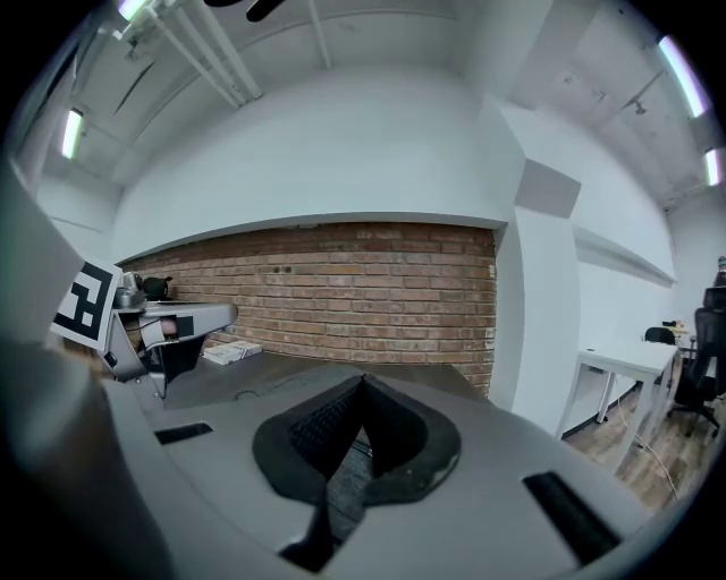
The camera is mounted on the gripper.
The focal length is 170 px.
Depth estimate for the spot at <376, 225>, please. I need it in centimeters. 79.6 cm
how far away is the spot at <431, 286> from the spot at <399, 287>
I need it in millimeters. 147 mm
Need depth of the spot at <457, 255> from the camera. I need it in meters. 0.746 m
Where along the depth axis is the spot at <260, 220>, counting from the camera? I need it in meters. 0.722 m
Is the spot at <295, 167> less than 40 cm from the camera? nope
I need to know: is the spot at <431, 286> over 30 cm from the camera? yep
